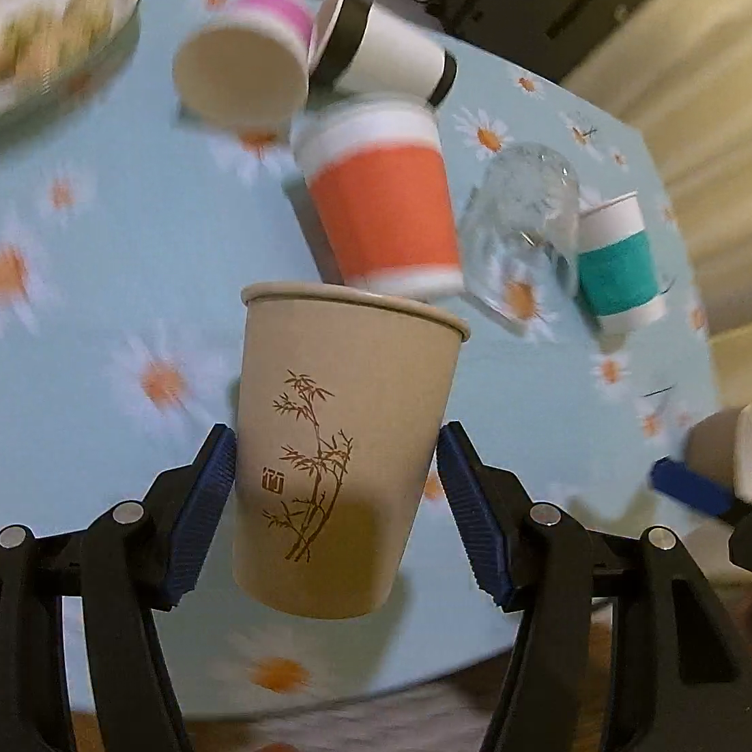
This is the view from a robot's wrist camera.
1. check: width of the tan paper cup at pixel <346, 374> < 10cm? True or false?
True.
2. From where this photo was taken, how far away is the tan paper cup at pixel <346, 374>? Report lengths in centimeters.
9.6
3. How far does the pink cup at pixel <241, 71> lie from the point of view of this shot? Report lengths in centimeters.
18.6
